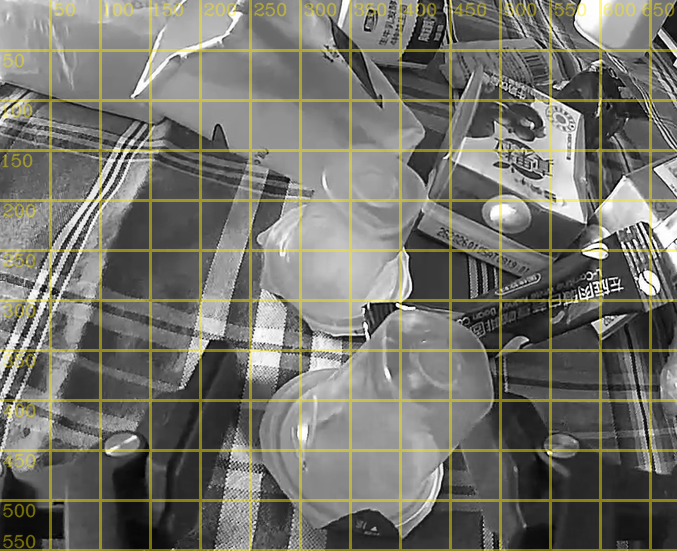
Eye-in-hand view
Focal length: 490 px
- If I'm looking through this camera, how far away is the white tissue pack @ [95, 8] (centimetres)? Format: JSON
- {"value_cm": 13.3}
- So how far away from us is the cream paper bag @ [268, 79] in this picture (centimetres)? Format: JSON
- {"value_cm": 14.0}
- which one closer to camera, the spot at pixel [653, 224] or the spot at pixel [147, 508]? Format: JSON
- {"value": "spot at pixel [147, 508]"}
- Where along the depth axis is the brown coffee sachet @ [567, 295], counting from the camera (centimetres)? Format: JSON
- {"value_cm": 12.4}
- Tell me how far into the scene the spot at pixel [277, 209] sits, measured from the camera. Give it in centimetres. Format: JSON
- {"value_cm": 15.9}
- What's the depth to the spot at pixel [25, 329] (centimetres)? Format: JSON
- {"value_cm": 11.4}
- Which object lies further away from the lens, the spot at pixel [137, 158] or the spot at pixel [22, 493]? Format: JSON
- {"value": "spot at pixel [137, 158]"}
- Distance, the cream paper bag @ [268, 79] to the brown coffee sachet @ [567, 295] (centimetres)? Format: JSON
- {"value_cm": 10.9}
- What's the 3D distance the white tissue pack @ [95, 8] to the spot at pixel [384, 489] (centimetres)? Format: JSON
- {"value_cm": 17.0}
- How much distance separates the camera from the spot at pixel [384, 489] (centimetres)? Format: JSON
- {"value_cm": 10.2}
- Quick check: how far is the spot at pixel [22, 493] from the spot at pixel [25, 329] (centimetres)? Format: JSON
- {"value_cm": 6.0}
